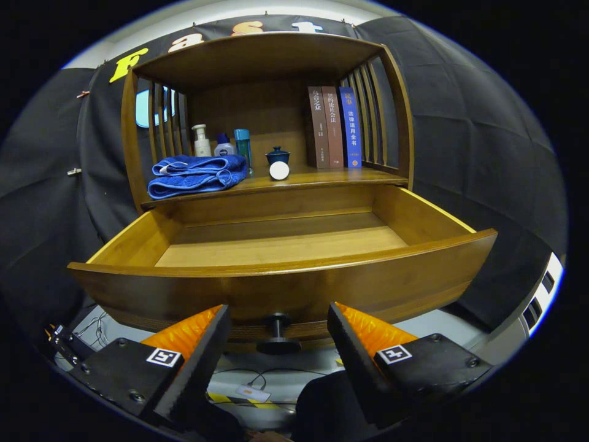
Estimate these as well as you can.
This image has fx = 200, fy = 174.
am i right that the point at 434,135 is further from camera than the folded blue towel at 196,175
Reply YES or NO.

YES

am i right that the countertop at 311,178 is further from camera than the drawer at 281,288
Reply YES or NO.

YES

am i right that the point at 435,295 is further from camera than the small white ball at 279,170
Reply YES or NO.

NO

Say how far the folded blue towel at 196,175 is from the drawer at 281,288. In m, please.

0.298 metres

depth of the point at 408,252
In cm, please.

14.4 centimetres

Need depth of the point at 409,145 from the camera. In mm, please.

309 millimetres

